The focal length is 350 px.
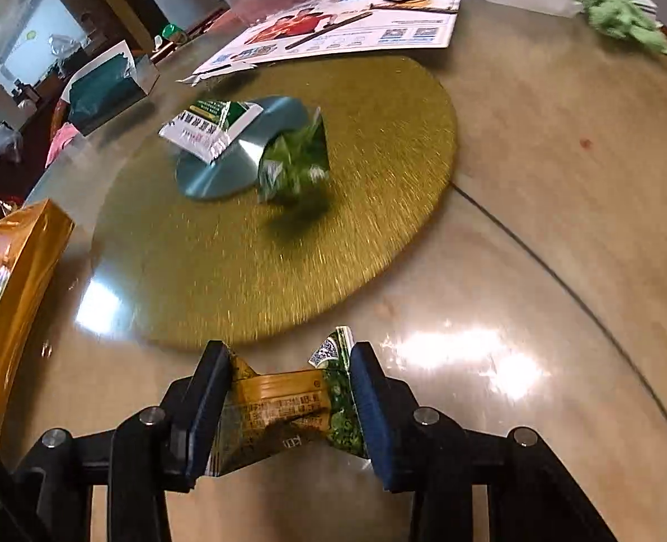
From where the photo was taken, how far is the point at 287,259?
186 millimetres

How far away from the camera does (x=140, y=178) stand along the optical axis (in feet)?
0.939

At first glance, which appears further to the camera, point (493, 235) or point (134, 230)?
point (134, 230)

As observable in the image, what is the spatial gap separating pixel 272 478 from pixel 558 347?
5.93 inches

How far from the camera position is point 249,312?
177mm

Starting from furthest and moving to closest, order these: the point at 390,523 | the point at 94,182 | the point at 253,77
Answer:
the point at 94,182
the point at 253,77
the point at 390,523

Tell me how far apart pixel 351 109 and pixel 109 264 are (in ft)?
0.741

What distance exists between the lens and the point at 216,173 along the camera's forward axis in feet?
0.777

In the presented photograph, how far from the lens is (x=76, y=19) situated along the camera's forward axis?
96.2 centimetres

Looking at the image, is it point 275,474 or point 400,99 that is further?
point 400,99

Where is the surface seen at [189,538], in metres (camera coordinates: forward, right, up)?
(0.134, -0.072, -0.149)

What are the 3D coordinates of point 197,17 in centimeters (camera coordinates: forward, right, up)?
(139.2, -69.3, 138.6)

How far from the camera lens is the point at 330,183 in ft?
0.667

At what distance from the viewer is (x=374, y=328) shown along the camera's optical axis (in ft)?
0.562

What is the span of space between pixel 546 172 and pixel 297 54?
10.42 inches

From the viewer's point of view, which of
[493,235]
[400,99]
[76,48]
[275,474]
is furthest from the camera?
[76,48]

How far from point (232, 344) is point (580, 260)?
192 mm

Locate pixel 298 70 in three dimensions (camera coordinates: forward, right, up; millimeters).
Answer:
(290, -29, 192)

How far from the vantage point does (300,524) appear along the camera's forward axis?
0.130 metres

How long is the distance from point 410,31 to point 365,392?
32.5 cm

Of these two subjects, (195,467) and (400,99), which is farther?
(400,99)

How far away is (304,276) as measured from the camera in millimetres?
178
